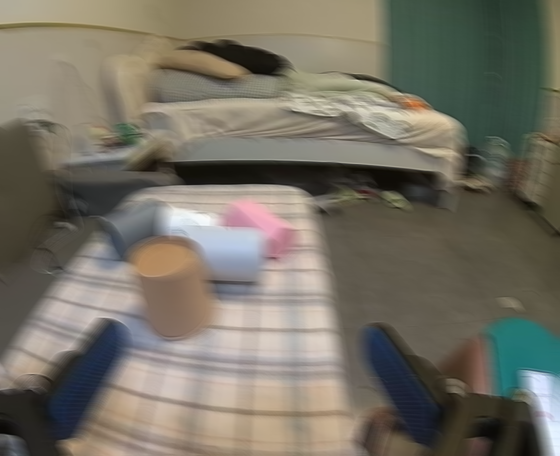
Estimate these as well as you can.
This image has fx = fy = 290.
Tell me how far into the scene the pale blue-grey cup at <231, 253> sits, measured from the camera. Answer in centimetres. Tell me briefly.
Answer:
Close to 33 centimeters.
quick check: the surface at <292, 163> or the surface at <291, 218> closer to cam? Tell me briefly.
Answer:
Pretty sure it's the surface at <291, 218>.
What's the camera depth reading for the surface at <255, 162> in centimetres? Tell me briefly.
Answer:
Around 199 centimeters.
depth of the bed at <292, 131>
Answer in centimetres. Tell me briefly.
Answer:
153 centimeters.
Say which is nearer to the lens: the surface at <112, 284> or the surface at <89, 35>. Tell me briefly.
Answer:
The surface at <112, 284> is closer to the camera.
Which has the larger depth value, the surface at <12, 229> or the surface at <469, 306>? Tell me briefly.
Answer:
The surface at <469, 306>.
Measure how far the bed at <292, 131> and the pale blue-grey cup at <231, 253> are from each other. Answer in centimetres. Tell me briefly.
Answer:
132 centimeters
